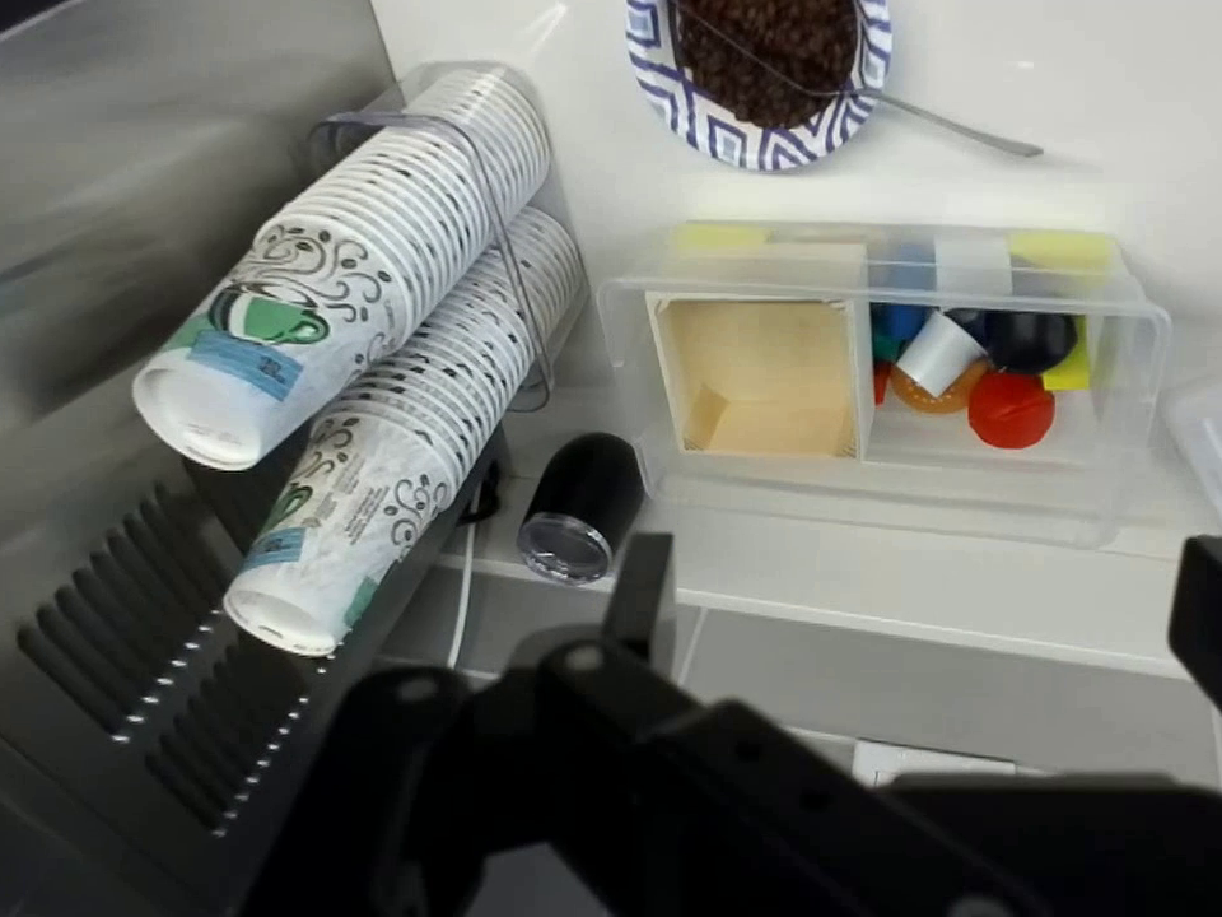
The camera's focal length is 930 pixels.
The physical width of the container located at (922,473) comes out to 345 millimeters.
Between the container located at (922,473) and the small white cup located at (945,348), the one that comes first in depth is the small white cup.
